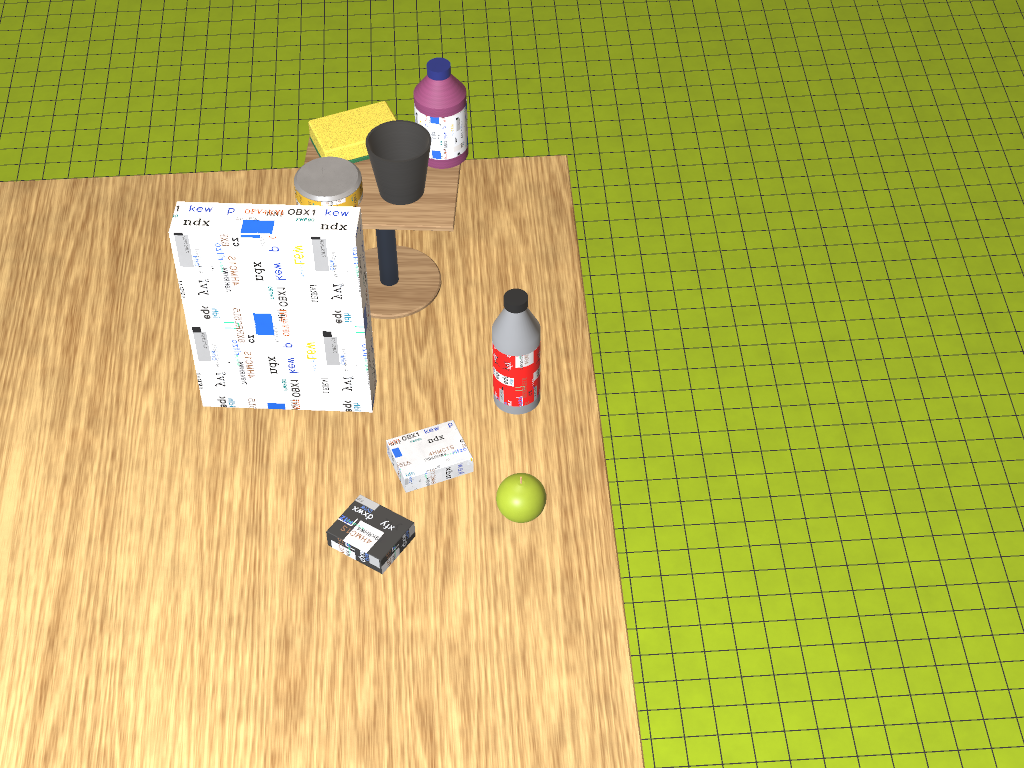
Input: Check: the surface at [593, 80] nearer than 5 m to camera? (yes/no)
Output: yes
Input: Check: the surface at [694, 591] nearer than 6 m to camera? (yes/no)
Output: yes
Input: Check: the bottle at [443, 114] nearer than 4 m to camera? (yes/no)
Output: yes
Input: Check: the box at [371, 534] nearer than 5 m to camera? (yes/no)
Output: yes
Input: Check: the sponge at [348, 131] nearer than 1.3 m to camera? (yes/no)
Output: no
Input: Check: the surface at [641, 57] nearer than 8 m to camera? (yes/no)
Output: yes
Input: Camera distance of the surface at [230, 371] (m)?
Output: 2.3 m
